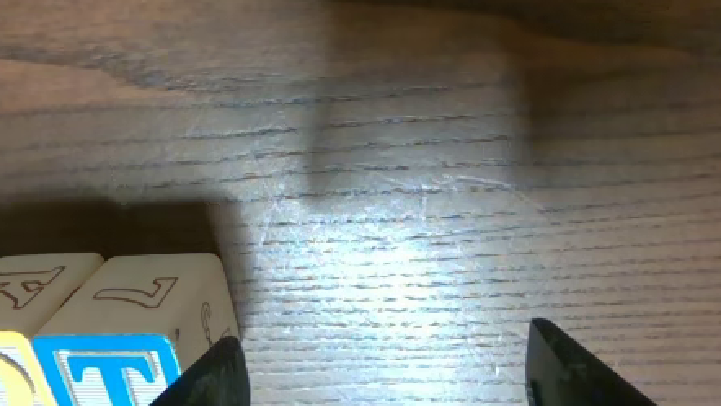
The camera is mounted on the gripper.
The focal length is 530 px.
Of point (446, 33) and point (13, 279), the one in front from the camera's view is point (446, 33).
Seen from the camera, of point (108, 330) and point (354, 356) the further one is point (354, 356).
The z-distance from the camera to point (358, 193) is 0.120 meters.
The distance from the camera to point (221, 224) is 0.127 meters.
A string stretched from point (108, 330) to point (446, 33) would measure 0.089 meters.
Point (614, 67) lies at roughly 0.103 meters from the camera.
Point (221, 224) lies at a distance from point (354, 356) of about 0.049 meters.
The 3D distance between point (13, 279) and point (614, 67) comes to 0.140 meters.
